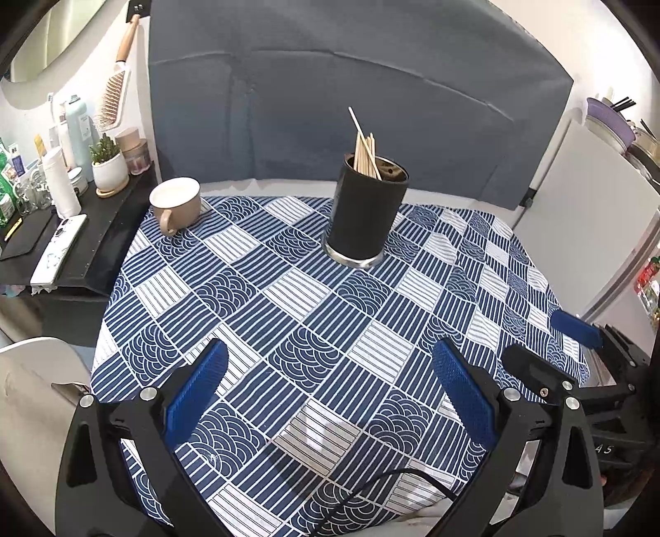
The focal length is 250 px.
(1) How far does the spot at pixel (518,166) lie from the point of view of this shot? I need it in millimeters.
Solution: It's roughly 628mm from the lens.
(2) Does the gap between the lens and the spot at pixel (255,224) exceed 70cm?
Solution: No.
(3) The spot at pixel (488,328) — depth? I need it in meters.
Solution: About 0.392m from the camera.
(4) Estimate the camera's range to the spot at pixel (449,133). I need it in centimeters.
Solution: Roughly 53.3cm.
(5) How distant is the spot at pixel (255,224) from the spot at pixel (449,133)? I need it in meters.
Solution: Around 0.526m, point to point.
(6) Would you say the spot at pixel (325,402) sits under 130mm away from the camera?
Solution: No.
